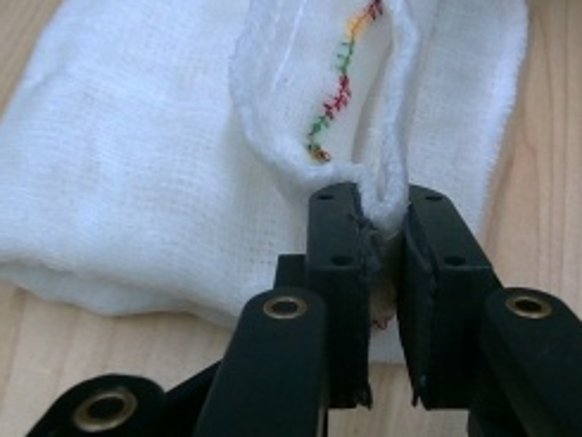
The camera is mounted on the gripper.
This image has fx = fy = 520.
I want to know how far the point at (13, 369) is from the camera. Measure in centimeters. It's about 14 cm away.
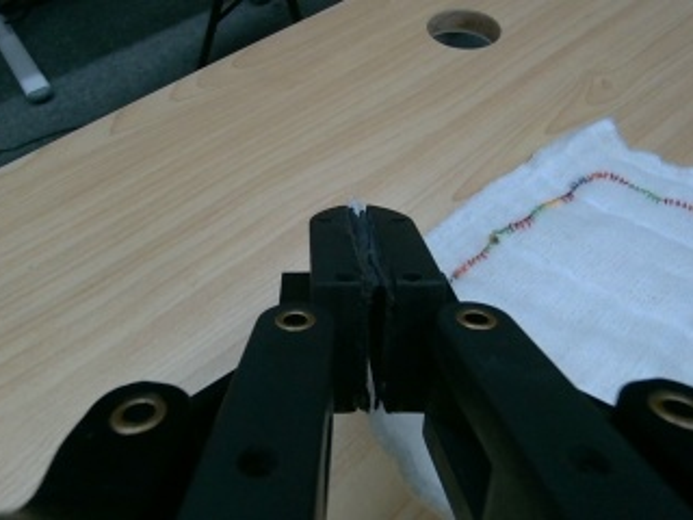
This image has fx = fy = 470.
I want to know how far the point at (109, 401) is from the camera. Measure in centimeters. It's about 6 cm away.
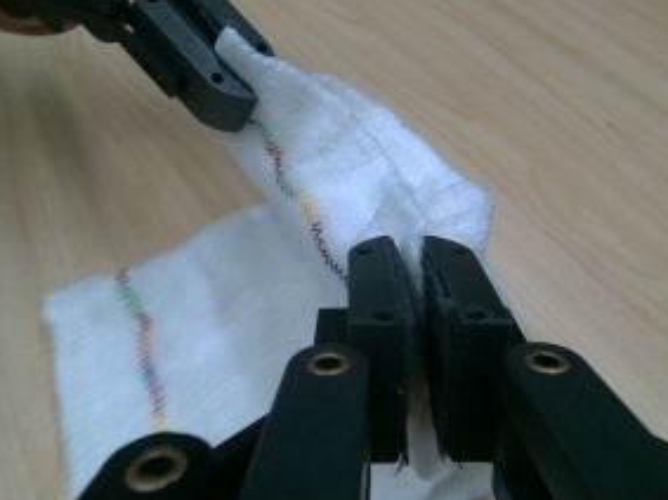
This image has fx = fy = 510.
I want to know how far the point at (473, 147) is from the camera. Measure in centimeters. It's about 26 cm away.
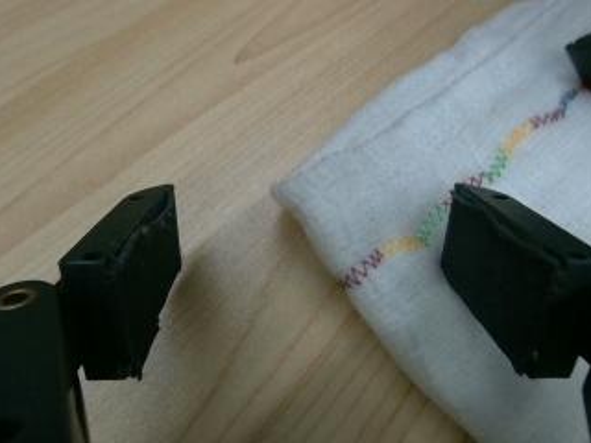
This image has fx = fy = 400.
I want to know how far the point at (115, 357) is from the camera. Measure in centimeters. It's about 7 cm away.
